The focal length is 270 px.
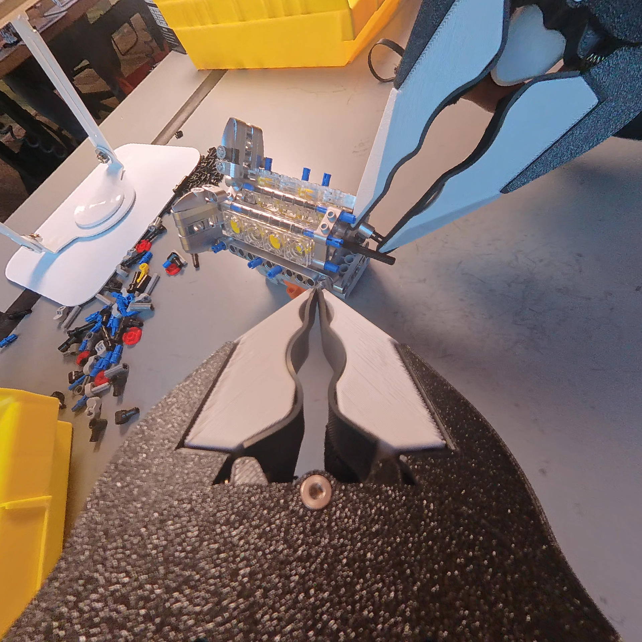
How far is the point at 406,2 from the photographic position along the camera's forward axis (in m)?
0.368

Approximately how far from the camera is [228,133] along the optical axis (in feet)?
0.532

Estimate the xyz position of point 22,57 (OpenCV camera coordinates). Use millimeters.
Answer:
(-1183, -1047, 1069)

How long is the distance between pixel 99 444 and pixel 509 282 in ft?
1.012

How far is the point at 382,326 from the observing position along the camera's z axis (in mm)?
186

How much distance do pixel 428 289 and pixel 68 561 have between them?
19.7cm

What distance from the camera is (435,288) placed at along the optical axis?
18.9 cm

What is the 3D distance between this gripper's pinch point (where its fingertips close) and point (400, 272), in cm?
7.9

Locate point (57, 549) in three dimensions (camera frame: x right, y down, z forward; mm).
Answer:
(-158, 137, 162)

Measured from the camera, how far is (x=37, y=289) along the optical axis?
0.920 feet

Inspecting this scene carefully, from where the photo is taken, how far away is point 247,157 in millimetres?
174

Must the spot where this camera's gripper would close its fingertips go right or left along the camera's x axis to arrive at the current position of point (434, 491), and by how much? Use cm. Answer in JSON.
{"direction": "right", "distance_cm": 2.4}

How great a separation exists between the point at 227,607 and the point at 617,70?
0.191m

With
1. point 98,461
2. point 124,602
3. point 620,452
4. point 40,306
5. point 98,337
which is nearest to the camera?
point 124,602

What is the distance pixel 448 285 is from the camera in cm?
18.8

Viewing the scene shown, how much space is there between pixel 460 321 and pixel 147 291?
0.259 meters

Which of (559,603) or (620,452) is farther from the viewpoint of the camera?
(620,452)

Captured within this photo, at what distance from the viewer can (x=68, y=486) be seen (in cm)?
18.7

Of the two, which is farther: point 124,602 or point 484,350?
point 484,350

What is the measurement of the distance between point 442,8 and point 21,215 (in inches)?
20.32

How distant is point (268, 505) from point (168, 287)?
0.244 m

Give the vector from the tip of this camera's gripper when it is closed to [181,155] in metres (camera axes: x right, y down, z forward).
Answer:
(-0.170, -0.186, 0.175)

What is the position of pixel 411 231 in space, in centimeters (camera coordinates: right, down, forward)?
(4.9, -4.8, 14.6)

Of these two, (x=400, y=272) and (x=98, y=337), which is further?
(x=98, y=337)

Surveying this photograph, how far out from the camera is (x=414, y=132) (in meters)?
0.124

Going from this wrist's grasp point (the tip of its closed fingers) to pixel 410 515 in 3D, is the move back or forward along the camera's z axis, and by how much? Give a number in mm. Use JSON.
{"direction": "back", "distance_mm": 104}

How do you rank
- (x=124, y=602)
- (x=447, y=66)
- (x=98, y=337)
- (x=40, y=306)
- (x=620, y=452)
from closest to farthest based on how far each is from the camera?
1. (x=124, y=602)
2. (x=447, y=66)
3. (x=620, y=452)
4. (x=98, y=337)
5. (x=40, y=306)
